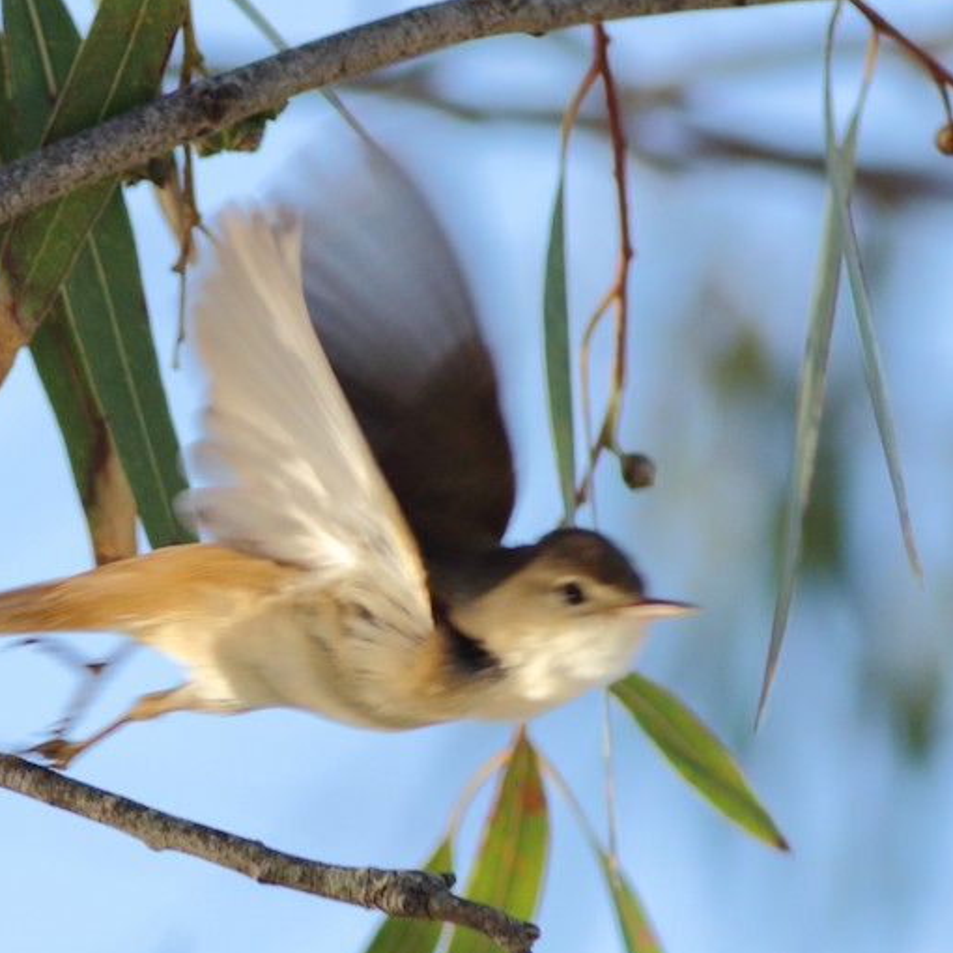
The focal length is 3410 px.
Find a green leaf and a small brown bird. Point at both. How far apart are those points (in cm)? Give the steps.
Green leaf: at (813, 380), depth ~ 49.3 cm
Small brown bird: at (344, 499), depth ~ 51.1 cm
Offset in the image plane ~ 7.1 cm
Depth offset = 51.1 - 49.3 = 1.8 cm
Total distance = sqrt(offset in the image plane**2 + depth offset**2) = sqrt(7.1**2 + 1.8**2) = 7.3 cm
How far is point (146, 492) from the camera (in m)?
0.555
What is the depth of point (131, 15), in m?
0.509
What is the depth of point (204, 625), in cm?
55.2
